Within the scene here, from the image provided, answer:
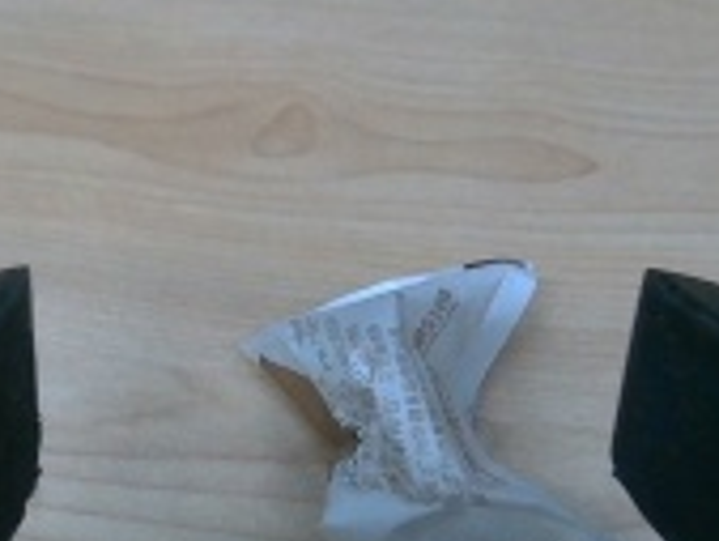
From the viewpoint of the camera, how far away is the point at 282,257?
0.167m

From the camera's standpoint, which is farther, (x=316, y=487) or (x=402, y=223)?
(x=402, y=223)

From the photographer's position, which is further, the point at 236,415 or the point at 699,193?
the point at 699,193

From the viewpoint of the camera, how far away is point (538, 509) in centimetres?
12.0

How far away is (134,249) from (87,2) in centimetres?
7.3

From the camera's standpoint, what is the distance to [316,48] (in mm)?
198

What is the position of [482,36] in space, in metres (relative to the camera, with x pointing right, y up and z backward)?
(0.025, 0.049, -0.199)

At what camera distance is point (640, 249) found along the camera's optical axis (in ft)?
0.554

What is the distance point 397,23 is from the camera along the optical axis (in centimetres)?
20.2

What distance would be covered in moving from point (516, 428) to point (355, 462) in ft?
0.118

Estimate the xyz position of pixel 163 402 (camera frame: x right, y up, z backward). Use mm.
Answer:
(-33, -22, -150)

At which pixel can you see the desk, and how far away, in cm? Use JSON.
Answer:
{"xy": [614, 40], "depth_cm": 19.8}

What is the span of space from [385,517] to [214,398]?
4.4 cm

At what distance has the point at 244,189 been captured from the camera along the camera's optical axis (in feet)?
0.577

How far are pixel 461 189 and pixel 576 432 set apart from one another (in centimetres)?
5.1

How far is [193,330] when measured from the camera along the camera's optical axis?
158mm

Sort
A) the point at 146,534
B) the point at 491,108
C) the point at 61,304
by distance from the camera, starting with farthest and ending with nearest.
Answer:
1. the point at 491,108
2. the point at 61,304
3. the point at 146,534

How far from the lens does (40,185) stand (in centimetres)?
17.7
